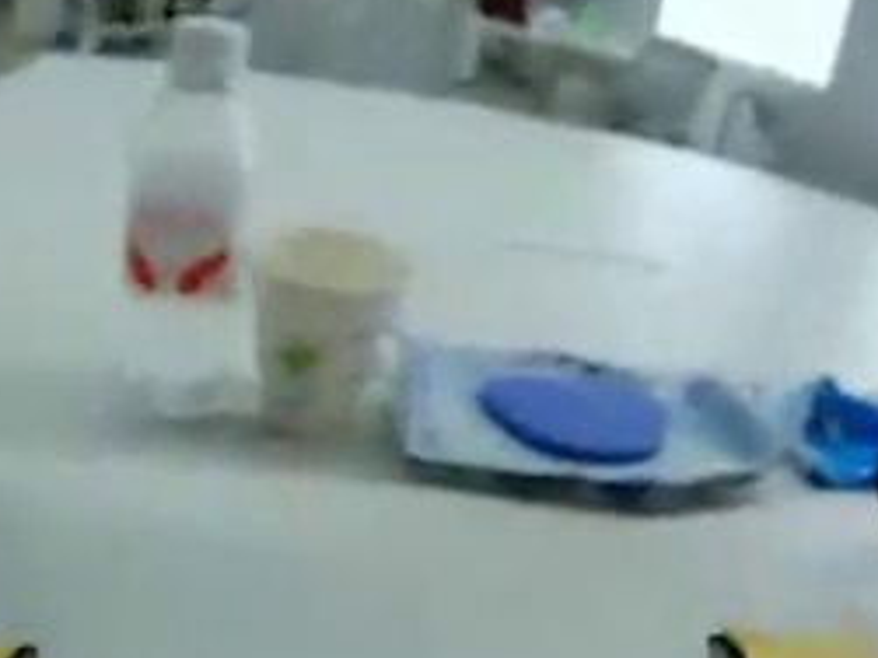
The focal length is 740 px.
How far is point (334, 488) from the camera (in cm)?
32.0
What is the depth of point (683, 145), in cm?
298.2
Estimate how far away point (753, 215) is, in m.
0.926
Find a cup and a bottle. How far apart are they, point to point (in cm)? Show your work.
Cup: at (330, 285), depth ~ 33.5 cm
Bottle: at (190, 145), depth ~ 28.6 cm
Offset across the image ~ 7.7 cm
Depth offset = 33.5 - 28.6 = 4.9 cm
Total distance = sqrt(offset across the image**2 + depth offset**2) = sqrt(7.7**2 + 4.9**2) = 9.1 cm
